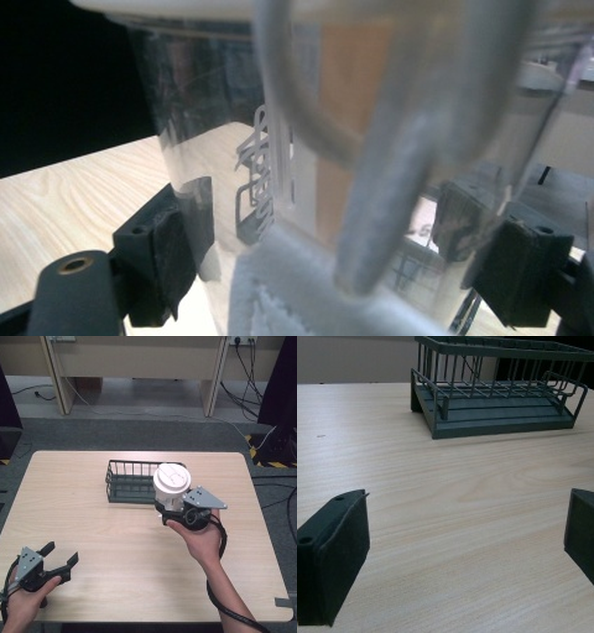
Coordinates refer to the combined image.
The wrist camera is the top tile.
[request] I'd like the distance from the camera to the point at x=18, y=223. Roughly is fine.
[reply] 34 cm
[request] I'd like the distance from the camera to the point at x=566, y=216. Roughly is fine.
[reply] 155 cm
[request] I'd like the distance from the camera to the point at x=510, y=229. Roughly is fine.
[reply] 7 cm
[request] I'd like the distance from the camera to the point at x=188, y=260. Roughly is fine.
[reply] 8 cm
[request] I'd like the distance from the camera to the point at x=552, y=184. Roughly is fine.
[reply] 185 cm
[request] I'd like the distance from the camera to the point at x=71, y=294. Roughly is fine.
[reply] 5 cm
